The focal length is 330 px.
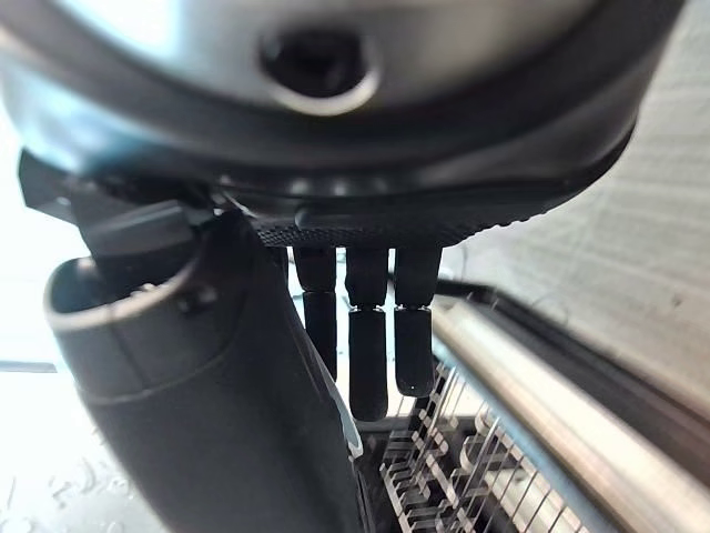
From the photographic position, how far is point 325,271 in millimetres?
139

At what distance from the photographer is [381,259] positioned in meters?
0.133

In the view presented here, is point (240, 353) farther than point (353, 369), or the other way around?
point (353, 369)

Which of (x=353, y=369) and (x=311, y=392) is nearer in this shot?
(x=311, y=392)

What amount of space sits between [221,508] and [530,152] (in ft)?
0.279

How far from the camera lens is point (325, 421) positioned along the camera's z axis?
0.076 m

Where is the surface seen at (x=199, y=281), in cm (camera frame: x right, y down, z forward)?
(-2.4, 0.1, 5.2)

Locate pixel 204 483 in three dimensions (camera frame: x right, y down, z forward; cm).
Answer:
(-2.7, 3.8, 6.1)

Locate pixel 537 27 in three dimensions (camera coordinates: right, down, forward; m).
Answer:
(0.022, -0.030, 0.040)

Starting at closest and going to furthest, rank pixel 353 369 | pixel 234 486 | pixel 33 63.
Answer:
1. pixel 33 63
2. pixel 234 486
3. pixel 353 369

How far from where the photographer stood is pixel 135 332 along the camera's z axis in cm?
5.0

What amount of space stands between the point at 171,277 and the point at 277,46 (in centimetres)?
3.9

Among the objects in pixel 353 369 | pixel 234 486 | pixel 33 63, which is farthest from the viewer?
pixel 353 369

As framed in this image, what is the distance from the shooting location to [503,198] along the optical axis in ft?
0.205

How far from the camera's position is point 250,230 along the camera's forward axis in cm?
6.4

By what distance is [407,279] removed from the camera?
0.139m

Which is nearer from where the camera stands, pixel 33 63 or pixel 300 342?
pixel 33 63

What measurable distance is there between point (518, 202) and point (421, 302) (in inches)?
3.51

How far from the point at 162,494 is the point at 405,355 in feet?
0.356

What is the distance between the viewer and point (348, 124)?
0.048 m

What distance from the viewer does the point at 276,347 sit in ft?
0.209

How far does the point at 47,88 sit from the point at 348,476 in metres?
0.094
